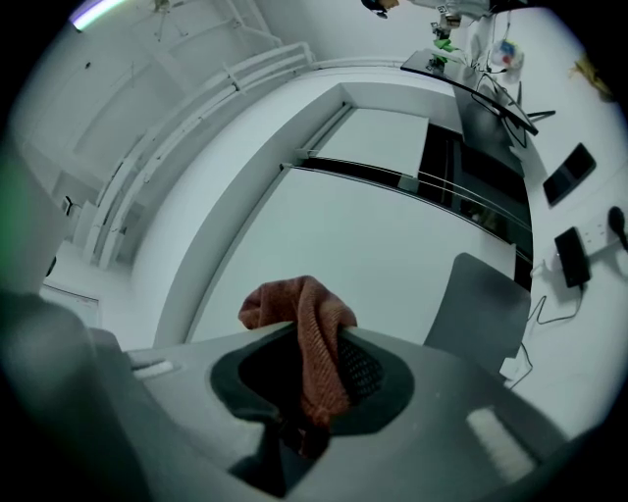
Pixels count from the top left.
Question: What's the depth to pixel (x=218, y=261)? Tell me briefly.
Answer: It's roughly 63.2 cm from the lens.

Question: Compare the depth of pixel (x=225, y=198) and pixel (x=431, y=255); which is closer to the camera? Tell me briefly.
Answer: Pixel (x=431, y=255) is closest.

Question: I want to know how far pixel (x=281, y=223) is from the camera. Tell me briefly.
Answer: The depth is 60.0 cm.

Question: Estimate, in the real 3D scene, the distance from pixel (x=218, y=261) to pixel (x=315, y=117). Tell me briefly.
Answer: About 100.9 cm.

